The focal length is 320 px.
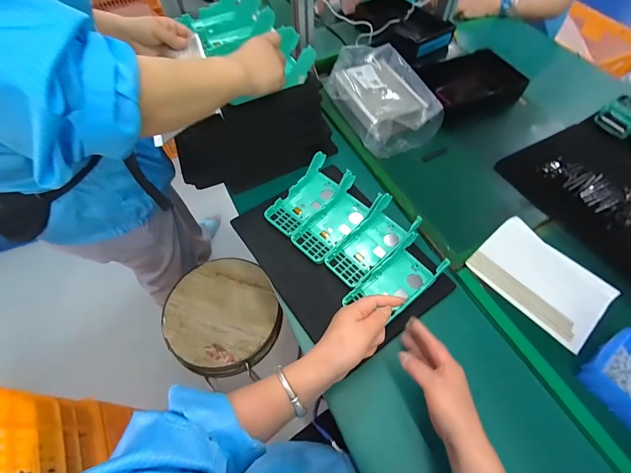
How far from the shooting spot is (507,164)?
66.9cm

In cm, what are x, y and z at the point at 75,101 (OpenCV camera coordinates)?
(-22.4, -12.5, 30.2)

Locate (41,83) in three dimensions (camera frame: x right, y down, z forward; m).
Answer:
(-0.219, -0.122, 0.260)

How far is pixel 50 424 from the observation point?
0.582 meters

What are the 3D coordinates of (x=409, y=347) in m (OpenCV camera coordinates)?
(0.136, 0.162, 0.462)

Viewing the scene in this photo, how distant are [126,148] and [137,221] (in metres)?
0.324

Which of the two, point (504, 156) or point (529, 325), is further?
point (504, 156)

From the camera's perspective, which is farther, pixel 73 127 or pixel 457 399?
pixel 457 399

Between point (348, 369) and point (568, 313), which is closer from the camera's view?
point (348, 369)

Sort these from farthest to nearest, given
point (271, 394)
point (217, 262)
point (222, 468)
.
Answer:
point (217, 262) > point (271, 394) > point (222, 468)

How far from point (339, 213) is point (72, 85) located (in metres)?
0.421

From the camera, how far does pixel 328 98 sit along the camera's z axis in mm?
765

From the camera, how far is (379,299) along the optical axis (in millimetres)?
413

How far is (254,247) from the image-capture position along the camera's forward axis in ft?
1.907

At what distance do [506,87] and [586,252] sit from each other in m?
0.461

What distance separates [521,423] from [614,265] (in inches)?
12.58

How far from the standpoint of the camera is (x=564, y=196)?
2.030 feet

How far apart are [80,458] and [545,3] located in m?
1.725

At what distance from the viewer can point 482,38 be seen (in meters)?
1.103

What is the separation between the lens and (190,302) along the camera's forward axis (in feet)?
2.642

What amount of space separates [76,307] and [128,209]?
1337 mm

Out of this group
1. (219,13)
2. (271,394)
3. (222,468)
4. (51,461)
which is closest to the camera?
(222,468)

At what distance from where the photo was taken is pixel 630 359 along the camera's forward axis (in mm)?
446
